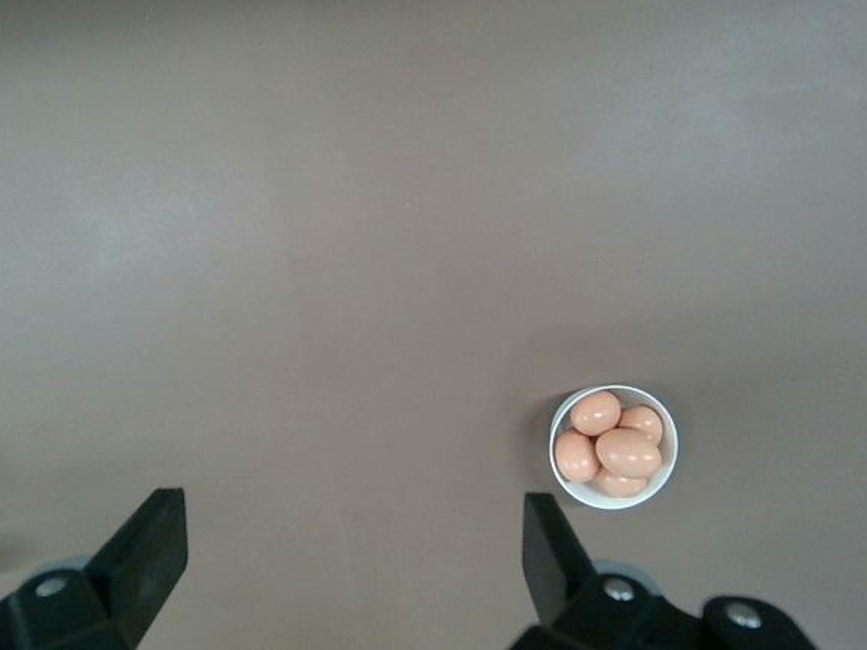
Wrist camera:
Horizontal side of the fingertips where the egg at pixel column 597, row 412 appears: right
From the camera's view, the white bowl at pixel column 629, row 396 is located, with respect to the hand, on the right.
